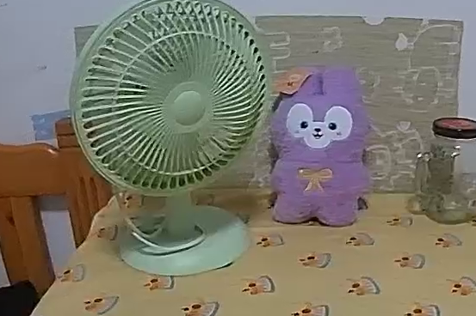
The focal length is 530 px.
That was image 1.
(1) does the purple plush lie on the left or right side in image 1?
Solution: right
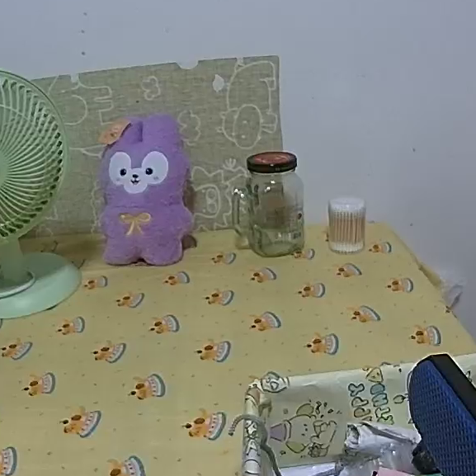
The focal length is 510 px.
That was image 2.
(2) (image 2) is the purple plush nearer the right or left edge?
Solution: left
